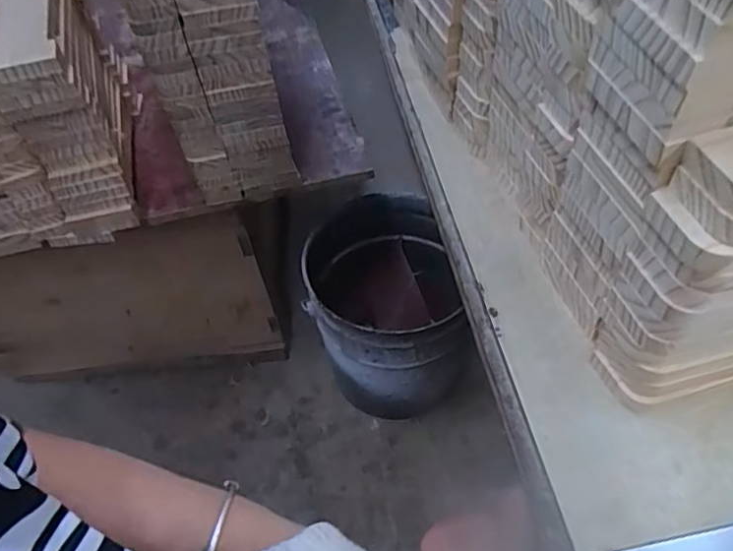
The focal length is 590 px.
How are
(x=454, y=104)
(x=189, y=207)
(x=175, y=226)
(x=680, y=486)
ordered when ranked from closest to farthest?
(x=680, y=486)
(x=454, y=104)
(x=189, y=207)
(x=175, y=226)

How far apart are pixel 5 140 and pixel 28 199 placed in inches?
2.97

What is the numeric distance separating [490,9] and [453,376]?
0.752 meters

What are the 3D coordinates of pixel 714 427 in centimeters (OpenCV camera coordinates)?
(23.4, 10.2, 38.5)

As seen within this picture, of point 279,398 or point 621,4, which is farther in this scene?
point 279,398

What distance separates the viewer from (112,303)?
107.5cm

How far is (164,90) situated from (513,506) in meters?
0.591

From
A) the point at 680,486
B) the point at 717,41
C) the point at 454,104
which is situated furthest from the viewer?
the point at 454,104

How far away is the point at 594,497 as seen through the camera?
1.188ft

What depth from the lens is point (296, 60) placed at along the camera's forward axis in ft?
3.637

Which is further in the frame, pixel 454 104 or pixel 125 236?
pixel 125 236

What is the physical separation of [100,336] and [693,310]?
1.057 m

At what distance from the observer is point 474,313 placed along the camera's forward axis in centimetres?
46.9

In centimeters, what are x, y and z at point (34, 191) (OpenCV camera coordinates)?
(-39.9, -10.0, 73.7)

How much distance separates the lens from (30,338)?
1096 millimetres

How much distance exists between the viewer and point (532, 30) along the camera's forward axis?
1.367ft

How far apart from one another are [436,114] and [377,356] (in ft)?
1.439

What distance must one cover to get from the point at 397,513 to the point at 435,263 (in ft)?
1.557

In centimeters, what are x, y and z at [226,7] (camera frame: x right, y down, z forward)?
(-14.8, -28.5, 65.2)

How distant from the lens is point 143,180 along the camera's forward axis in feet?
2.880

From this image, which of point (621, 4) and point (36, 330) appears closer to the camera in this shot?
point (621, 4)

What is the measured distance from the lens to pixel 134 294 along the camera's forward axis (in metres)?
1.069

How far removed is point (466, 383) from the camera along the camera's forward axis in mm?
1102
